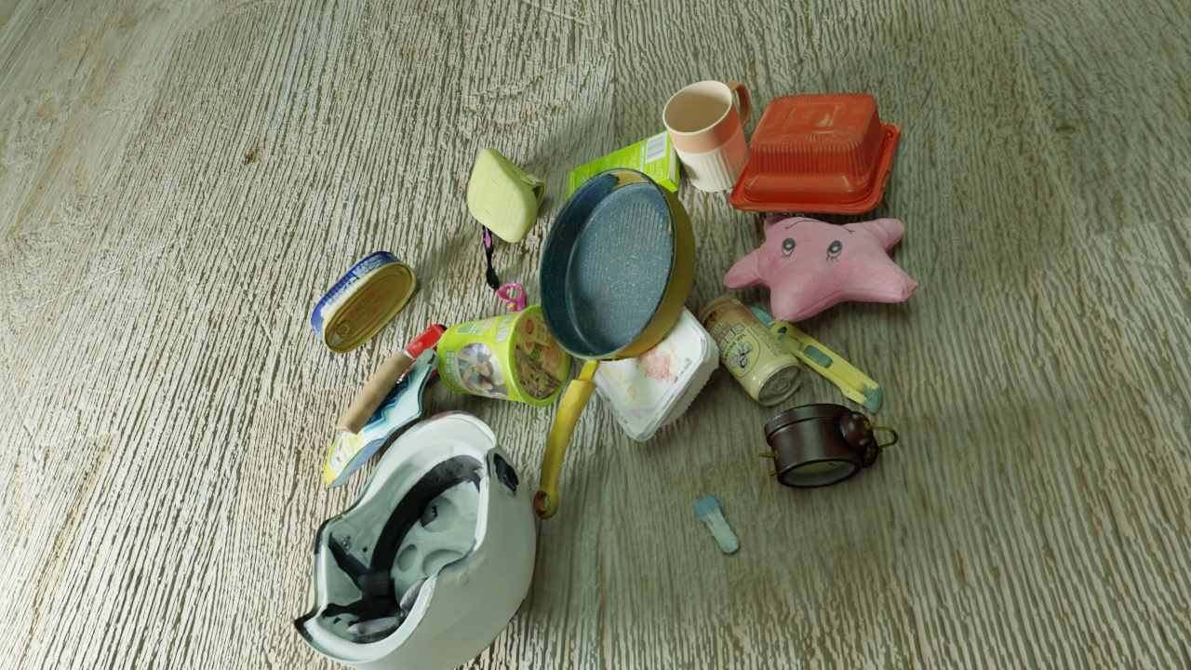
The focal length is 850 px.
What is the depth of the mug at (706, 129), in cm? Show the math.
Edges: (706, 80), (706, 192)
Physical size ≈ 13.3 cm
Apparent size = 192 - 80 = 112 px
Distance from the camera = focal length × physical size / apparent size = 850 × 13.3 / 112 = 100.9 cm
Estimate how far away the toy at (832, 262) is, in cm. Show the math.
Edges: (723, 277), (918, 284)
Physical size ≈ 19.9 cm
Apparent size = √((918 - 723)² + (284 - 277)²) = 195 px
Distance from the camera = focal length × physical size / apparent size = 850 × 19.9 / 195 = 86.7 cm
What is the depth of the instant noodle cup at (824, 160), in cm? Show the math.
Edges: (749, 151), (895, 151)
Physical size ≈ 16.3 cm
Apparent size = 895 - 749 = 146 px
Distance from the camera = focal length × physical size / apparent size = 850 × 16.3 / 146 = 94.9 cm
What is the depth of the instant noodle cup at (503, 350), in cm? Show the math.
Edges: (437, 356), (569, 356)
Physical size ≈ 14.8 cm
Apparent size = 569 - 437 = 132 px
Distance from the camera = focal length × physical size / apparent size = 850 × 14.8 / 132 = 95.3 cm
